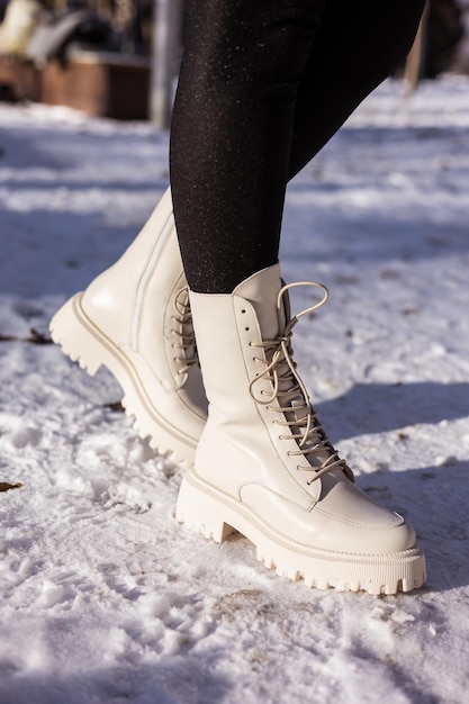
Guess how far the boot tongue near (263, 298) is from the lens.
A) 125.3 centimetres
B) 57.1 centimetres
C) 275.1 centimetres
A) 125.3 centimetres

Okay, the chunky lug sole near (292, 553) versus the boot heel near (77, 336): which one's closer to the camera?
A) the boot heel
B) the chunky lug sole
B) the chunky lug sole

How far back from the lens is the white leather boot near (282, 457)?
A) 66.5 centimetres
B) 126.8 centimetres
B) 126.8 centimetres

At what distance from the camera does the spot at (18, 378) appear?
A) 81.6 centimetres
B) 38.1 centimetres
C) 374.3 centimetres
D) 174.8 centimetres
D) 174.8 centimetres

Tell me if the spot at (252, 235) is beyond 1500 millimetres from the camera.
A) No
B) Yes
A) No

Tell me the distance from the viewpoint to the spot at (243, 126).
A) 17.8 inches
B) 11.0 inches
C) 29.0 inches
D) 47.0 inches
D) 47.0 inches

